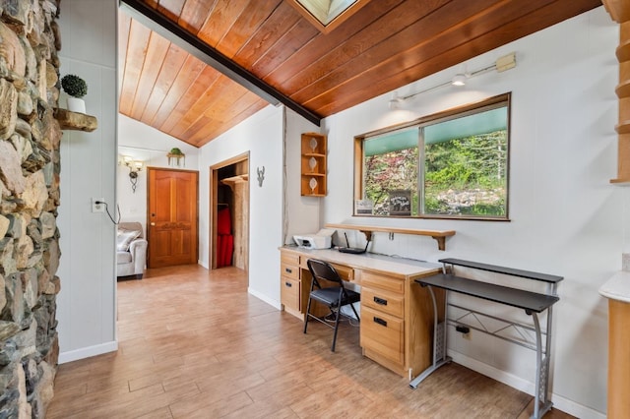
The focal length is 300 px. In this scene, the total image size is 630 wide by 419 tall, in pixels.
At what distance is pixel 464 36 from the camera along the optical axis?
7.17 feet

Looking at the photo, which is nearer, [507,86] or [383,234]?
[507,86]

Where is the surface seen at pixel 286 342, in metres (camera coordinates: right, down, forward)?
(-0.26, 1.23, 2.81)

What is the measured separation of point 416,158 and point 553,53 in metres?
1.22

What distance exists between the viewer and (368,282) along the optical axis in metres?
2.48

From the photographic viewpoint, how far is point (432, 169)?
2766 millimetres

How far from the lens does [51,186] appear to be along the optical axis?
209 centimetres

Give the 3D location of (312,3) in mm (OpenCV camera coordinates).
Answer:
(-19, -1615, 2377)

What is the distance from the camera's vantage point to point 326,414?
1.85 m

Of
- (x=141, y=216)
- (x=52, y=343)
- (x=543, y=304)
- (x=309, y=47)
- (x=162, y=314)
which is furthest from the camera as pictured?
(x=141, y=216)

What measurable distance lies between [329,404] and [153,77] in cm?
422

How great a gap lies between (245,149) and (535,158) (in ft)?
12.0

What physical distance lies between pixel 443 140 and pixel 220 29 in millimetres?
2291

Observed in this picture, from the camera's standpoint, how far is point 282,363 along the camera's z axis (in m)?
2.44

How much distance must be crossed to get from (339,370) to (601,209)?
2.03 m

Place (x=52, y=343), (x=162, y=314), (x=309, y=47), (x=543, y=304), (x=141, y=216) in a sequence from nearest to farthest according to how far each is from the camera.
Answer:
(x=543, y=304)
(x=52, y=343)
(x=309, y=47)
(x=162, y=314)
(x=141, y=216)

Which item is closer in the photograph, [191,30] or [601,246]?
[601,246]

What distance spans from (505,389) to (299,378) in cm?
144

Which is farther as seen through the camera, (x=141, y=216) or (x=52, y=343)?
(x=141, y=216)

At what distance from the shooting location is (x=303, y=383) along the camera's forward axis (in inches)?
85.6

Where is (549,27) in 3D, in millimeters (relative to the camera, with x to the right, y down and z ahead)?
(1518, -1181, 1963)

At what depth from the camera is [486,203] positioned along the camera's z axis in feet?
7.80

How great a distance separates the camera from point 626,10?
155 centimetres
